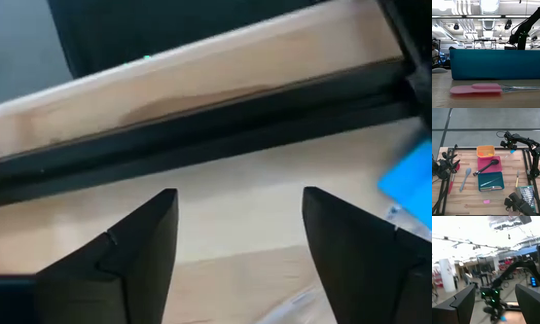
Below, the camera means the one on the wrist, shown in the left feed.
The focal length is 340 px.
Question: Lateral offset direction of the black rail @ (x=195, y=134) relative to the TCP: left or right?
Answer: left

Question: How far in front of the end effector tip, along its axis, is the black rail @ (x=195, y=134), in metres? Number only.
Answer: 0.027

